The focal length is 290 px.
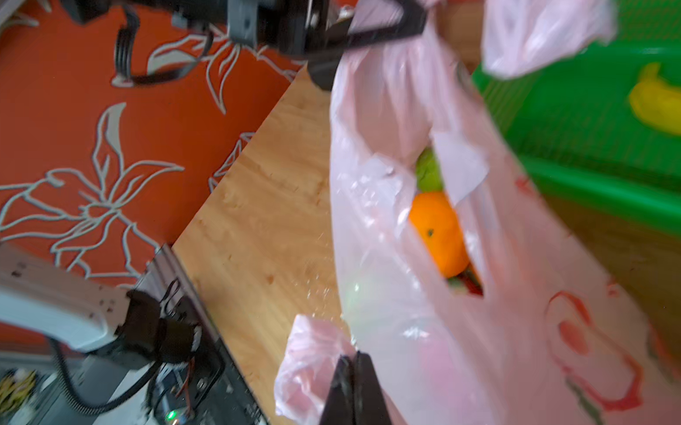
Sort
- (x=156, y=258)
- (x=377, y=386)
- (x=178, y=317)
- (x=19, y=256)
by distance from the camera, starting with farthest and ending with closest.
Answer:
(x=156, y=258) → (x=178, y=317) → (x=19, y=256) → (x=377, y=386)

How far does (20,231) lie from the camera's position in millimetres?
572

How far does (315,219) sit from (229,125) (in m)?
0.399

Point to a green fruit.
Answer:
(427, 171)

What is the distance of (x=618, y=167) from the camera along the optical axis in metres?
0.294

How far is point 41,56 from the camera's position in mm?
509

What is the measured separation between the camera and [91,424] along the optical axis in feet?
1.905

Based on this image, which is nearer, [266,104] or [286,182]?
[286,182]

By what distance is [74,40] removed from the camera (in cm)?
52.6

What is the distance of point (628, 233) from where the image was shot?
0.269 meters

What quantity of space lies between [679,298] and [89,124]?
863mm

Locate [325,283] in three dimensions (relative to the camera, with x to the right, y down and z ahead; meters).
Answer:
(-0.021, 0.098, 0.444)

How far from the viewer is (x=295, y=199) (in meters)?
0.571

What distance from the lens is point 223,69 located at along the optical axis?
701 millimetres

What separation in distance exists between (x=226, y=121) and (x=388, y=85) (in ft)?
2.126

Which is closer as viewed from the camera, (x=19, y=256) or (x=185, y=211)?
(x=19, y=256)

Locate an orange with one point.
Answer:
(439, 235)

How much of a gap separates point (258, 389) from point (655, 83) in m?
0.591

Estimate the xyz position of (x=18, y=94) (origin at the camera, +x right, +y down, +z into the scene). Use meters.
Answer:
(-0.530, -0.182, 0.508)
